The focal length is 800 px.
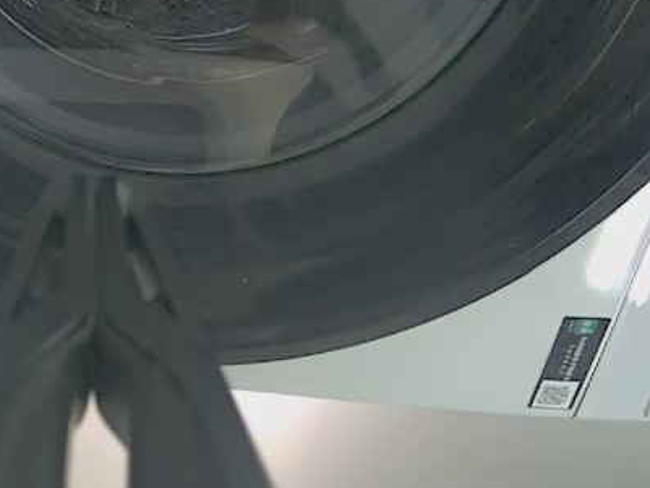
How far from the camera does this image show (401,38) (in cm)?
37.7

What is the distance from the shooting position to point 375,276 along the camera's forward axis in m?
0.40

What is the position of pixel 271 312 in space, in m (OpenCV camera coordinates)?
(-0.026, 0.033, 0.396)

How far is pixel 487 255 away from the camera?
40.4cm

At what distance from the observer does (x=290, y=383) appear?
0.44m

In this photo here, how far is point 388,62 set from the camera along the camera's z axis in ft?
1.25

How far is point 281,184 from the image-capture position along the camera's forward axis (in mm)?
394

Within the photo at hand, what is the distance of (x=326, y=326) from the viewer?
39.8cm

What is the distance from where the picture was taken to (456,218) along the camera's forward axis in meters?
0.40

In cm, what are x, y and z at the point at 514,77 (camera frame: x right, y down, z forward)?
(8.3, -7.5, 38.1)

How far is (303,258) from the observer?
397 millimetres

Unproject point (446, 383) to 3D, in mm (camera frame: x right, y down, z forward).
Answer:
(61, 73, 474)
